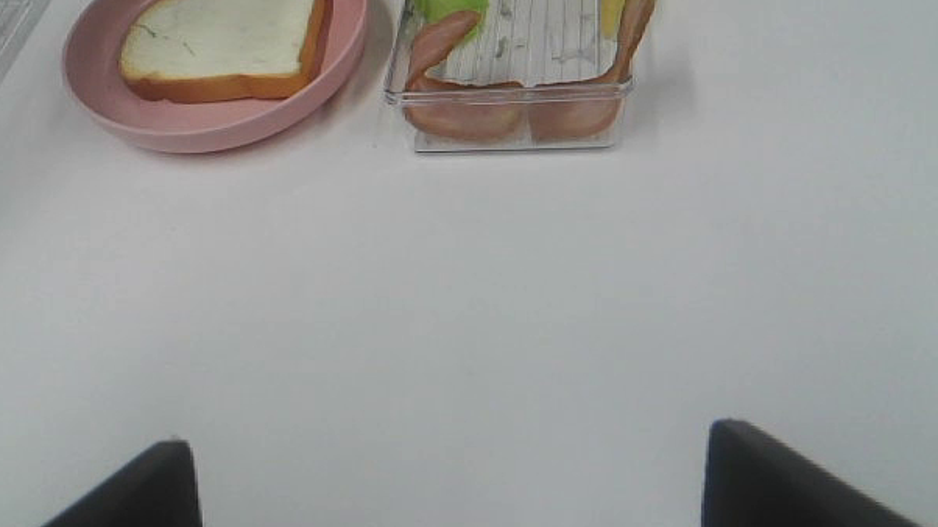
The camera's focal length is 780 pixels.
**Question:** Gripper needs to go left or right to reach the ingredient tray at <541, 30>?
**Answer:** I'm going with right.

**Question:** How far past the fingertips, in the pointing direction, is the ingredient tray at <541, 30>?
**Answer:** Around 42.2 cm forward.

